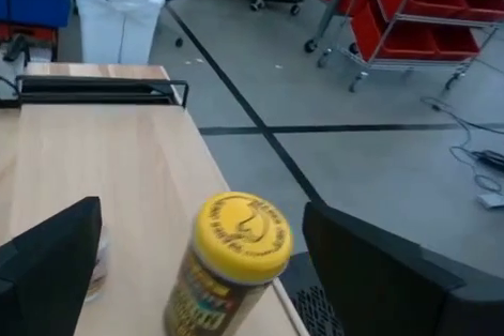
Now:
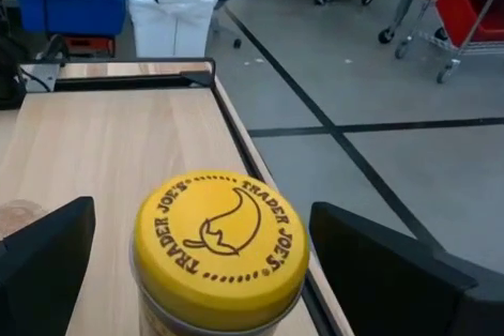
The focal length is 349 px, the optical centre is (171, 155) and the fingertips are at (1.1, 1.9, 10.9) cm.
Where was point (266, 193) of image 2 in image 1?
[267, 206]
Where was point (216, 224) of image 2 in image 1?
[245, 225]
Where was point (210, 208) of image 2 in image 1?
[239, 216]
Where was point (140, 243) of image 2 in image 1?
[203, 236]
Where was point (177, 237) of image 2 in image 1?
[227, 232]
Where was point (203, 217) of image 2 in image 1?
[238, 221]
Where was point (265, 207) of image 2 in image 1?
[267, 214]
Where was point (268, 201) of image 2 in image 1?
[268, 211]
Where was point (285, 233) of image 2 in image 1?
[279, 229]
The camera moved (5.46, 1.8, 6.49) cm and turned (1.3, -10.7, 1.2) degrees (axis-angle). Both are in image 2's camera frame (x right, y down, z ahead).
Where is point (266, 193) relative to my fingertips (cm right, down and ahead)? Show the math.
Match in image 1: (267, 206)
Lens distortion: small
With the camera's turn undone = (267, 206) rotated by (-1.3, 10.7, -1.2) degrees = (344, 215)
Shift in x = 344 - 266 = 78 px
Pixels from centre = 344 - 171 = 173 px
Depth = (focal length * move right - pixels from centre * move ahead) / shift = (349 * 5.46 - 173 * 6.49) / 78 = (1905.54 - 1122.77) / 78 = 782.77 / 78 = 10.0 cm
Right of the camera = (x - centre x) * depth / focal length = (266 - 171) * 10.0 / 349 = 2.7 cm
Down from the camera = (y - centre y) * depth / focal length = (193 - 155) * 10.0 / 349 = 1.1 cm
Offset = (right, down, depth) - fingertips = (2.7, 1.1, 10.0) - (1.1, 1.9, 10.9) = (1.6, -0.8, -0.9) cm
Between the fingers? maybe
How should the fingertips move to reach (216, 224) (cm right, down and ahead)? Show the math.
Match in image 1: (245, 225)
Lens distortion: small
With the camera's turn undone = (245, 225) rotated by (-1.3, 10.7, -1.2) degrees = (319, 235)
Shift in x = 319 - 216 = 103 px
Pixels from centre = 319 - 171 = 148 px
Depth = (focal length * move right - pixels from centre * move ahead) / shift = (349 * 5.46 - 148 * 6.49) / 103 = (1905.54 - 960.52) / 103 = 945.02 / 103 = 9.2 cm
Right of the camera = (x - centre x) * depth / focal length = (216 - 171) * 9.2 / 349 = 1.2 cm
Down from the camera = (y - centre y) * depth / focal length = (224 - 155) * 9.2 / 349 = 1.8 cm
Offset = (right, down, depth) - fingertips = (1.2, 1.8, 9.2) - (1.1, 1.9, 10.9) = (0.1, -0.1, -1.7) cm
Between the fingers? yes
